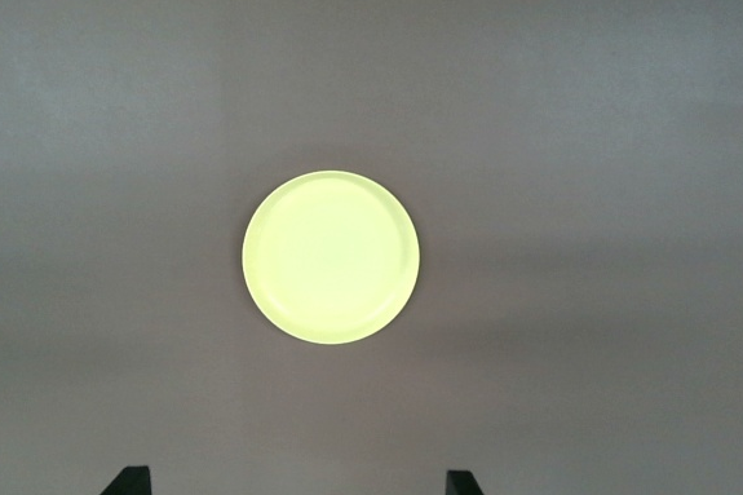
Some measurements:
Prompt: alignment move for the yellow plate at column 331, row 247? Roughly is fine. Reply in plain English.
Response: Needs 1 centimeter to the right and 7 centimeters up to point at the yellow plate.

Prompt: depth of the yellow plate
Roughly is fine. Reply in plain English.
Response: The yellow plate sits about 54 centimeters away.

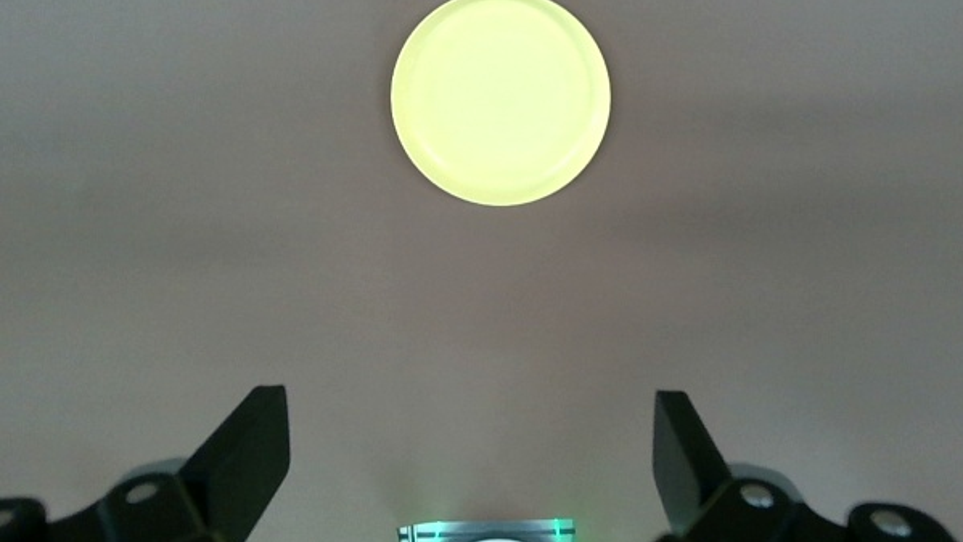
Prompt: alignment move for the yellow plate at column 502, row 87? Roughly is fine. Reply in plain English.
Response: Needs 0 centimeters to the right and 9 centimeters up to point at the yellow plate.

Prompt: depth of the yellow plate
Roughly is fine. Reply in plain English.
Response: The yellow plate sits about 54 centimeters away.

